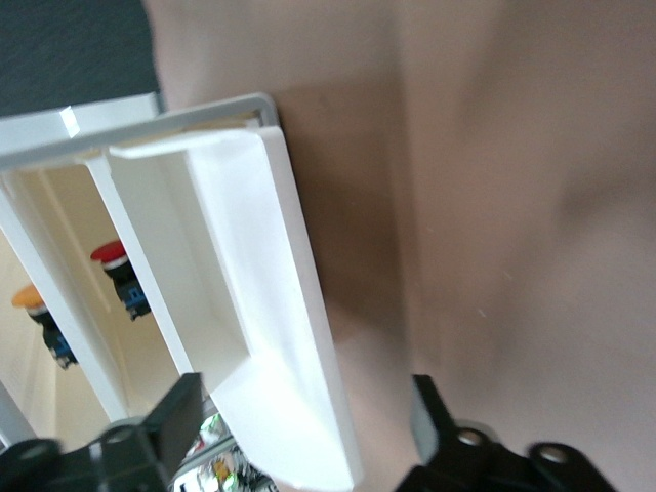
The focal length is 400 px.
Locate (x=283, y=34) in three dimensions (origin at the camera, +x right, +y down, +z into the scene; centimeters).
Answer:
(-3.8, -17.0, 31.1)

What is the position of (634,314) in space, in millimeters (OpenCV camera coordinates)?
(125, 26, 163)

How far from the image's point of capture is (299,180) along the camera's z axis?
380mm

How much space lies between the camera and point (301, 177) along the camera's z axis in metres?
0.374

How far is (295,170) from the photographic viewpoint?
0.379 meters

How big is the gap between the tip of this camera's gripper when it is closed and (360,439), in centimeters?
37.4

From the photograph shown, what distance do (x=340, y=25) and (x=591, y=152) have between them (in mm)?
171

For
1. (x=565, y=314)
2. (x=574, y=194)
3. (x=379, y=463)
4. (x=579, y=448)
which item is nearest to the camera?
(x=574, y=194)

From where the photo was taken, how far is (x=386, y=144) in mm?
255

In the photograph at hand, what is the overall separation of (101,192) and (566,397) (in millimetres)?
338

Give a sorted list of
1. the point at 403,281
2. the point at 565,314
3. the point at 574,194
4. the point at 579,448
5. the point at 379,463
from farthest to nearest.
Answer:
the point at 379,463 > the point at 403,281 > the point at 579,448 > the point at 565,314 > the point at 574,194

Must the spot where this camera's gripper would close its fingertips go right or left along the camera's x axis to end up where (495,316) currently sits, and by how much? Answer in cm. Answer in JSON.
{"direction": "right", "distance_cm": 10.5}

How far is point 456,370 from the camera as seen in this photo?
0.278m

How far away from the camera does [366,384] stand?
16.46 inches

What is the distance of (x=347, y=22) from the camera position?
244 millimetres

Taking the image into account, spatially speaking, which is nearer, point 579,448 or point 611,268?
point 611,268

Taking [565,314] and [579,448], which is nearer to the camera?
[565,314]

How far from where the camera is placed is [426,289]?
10.77 inches

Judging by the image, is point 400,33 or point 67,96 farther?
point 67,96

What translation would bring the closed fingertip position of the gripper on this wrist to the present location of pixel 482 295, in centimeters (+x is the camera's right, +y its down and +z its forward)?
(9.9, -3.6, 6.7)

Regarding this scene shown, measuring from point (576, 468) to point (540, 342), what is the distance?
0.410 ft

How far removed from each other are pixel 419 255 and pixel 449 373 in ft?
0.300

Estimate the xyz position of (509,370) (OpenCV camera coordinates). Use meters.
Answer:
(0.106, 0.071, 0.234)

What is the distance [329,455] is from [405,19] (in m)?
0.311

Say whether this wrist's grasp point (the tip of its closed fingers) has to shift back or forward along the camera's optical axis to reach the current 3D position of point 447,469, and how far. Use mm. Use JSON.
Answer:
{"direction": "back", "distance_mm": 70}

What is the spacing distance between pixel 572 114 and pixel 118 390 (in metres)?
0.418

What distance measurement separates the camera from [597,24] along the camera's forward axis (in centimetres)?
13.9
